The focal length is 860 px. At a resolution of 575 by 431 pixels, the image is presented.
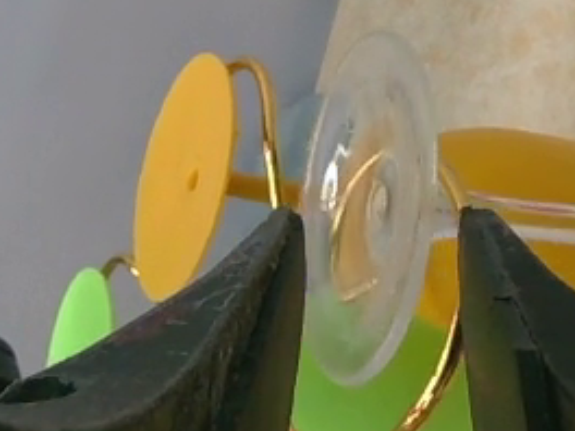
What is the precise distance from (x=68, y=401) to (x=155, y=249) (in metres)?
0.203

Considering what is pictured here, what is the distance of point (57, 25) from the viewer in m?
0.892

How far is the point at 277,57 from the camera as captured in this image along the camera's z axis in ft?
3.254

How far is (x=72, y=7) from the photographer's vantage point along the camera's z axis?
89.3 centimetres

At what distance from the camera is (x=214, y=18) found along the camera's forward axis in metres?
0.954

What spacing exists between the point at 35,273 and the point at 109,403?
0.904 meters

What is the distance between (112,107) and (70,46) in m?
0.077

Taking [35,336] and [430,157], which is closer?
[430,157]

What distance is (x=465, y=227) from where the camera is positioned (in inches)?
5.32

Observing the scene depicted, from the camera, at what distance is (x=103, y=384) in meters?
0.080

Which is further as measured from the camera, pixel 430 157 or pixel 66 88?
pixel 66 88

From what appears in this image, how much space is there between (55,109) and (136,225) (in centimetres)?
65.6

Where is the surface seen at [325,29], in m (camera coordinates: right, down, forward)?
(0.046, -0.222, 1.006)

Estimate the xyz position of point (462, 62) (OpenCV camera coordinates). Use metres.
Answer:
(0.151, -0.132, 0.718)

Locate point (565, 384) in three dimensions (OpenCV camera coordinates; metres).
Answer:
(0.024, 0.014, 0.073)

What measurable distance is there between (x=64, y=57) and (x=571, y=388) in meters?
0.886

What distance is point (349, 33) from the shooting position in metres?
0.906

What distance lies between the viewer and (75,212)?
37.16 inches

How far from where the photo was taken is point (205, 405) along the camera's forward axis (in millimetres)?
75

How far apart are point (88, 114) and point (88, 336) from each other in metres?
0.641
